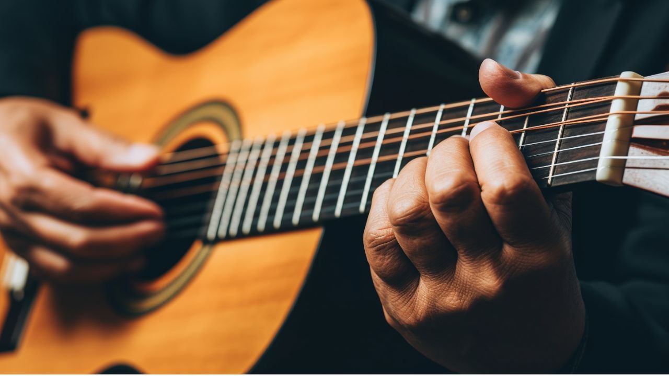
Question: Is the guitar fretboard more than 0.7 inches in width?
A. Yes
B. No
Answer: A. Yes

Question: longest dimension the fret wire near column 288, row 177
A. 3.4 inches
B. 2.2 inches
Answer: B. 2.2 inches

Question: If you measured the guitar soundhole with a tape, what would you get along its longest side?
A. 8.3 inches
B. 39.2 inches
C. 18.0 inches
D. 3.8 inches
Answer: D. 3.8 inches

